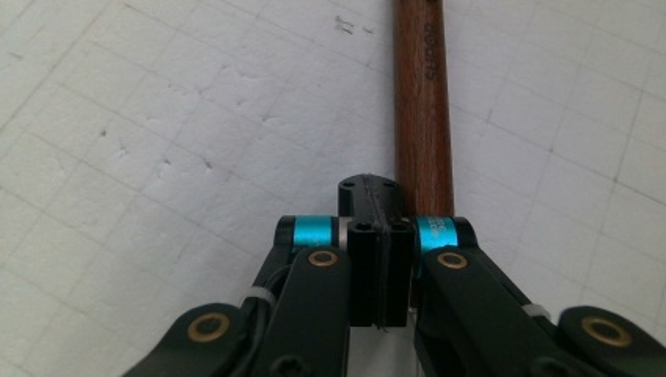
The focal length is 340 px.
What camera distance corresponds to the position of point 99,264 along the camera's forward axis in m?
0.107

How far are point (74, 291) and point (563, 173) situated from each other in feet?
0.541

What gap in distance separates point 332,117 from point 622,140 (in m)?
0.105

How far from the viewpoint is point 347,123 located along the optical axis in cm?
12.1

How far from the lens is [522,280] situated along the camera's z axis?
0.357ft

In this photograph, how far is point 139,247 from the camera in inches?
4.26

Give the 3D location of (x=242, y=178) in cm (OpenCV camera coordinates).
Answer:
(-3.1, -0.3, 11.5)

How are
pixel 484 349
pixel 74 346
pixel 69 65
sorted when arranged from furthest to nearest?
pixel 69 65 → pixel 74 346 → pixel 484 349

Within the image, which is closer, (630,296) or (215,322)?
(215,322)

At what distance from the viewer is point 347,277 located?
61mm

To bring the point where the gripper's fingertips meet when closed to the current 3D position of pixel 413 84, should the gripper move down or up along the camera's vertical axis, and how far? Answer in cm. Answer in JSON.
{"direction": "up", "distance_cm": 3.8}

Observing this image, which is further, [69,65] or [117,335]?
[69,65]

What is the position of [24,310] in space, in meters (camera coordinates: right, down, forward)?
(-0.094, 0.037, 0.103)

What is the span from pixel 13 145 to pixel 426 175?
13.7 centimetres

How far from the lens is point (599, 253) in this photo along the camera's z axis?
11.2 cm

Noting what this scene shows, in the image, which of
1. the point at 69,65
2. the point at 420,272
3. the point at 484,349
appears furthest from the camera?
the point at 69,65

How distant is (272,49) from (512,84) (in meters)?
0.091

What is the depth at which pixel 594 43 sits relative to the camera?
132 mm

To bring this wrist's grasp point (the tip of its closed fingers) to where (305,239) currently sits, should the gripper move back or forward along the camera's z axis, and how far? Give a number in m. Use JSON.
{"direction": "back", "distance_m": 0.038}

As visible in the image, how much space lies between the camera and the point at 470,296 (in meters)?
0.057

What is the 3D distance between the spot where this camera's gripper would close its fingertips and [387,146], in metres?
0.024

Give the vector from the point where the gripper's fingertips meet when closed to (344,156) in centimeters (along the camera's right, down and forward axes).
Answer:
(-0.6, -1.9, 0.4)

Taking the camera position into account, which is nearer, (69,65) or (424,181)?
(424,181)

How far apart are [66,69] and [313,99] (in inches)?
3.58

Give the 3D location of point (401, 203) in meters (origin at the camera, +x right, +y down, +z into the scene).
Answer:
(0.018, 0.004, 0.089)

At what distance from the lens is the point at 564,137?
4.80 inches

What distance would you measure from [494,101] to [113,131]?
136 millimetres
